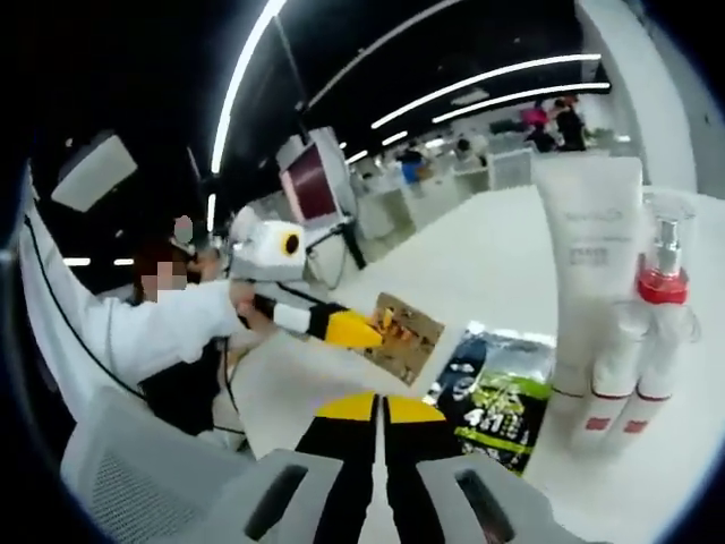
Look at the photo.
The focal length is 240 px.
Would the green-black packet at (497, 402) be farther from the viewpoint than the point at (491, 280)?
Nope

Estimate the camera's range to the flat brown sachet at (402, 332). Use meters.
Close to 0.196 m.

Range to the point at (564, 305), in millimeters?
That's 105 mm.

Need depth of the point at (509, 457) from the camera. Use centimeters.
12.4 cm.

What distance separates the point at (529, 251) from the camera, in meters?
I'd say 0.382 m.

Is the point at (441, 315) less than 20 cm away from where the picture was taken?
Nope

